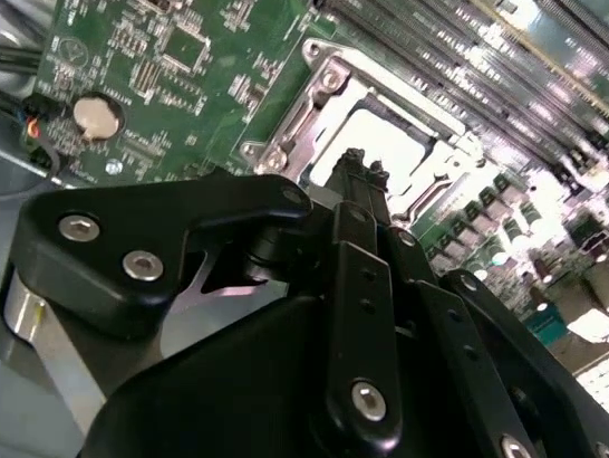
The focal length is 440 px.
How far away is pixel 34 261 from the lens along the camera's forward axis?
0.070m

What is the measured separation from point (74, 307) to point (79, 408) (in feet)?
0.050

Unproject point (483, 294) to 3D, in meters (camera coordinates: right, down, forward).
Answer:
(0.047, 0.017, 0.115)

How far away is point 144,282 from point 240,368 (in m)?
0.020

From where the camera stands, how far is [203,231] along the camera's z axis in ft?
0.296

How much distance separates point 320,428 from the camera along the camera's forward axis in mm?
61

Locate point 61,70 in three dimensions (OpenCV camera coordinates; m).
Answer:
(-0.106, -0.069, 0.194)

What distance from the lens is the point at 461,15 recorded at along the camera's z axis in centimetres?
16.5

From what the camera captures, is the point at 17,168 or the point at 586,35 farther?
the point at 17,168

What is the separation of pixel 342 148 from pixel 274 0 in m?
0.066

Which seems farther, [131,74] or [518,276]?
[518,276]

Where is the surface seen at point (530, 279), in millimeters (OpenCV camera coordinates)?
(128, 29, 245)

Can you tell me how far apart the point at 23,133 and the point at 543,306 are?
284 millimetres

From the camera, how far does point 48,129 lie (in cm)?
21.1

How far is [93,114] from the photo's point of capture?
199mm

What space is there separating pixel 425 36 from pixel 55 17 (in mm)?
151

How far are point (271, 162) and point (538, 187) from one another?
13.0 centimetres

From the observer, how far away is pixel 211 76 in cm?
19.0

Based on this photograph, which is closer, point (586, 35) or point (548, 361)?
point (548, 361)

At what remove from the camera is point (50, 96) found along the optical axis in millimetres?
202

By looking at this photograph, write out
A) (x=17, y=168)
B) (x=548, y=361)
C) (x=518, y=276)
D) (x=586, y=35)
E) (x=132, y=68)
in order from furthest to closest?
1. (x=518, y=276)
2. (x=17, y=168)
3. (x=132, y=68)
4. (x=586, y=35)
5. (x=548, y=361)

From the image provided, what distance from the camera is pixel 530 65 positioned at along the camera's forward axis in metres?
0.175

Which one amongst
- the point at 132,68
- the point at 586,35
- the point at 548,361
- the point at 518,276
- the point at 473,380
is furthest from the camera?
the point at 518,276
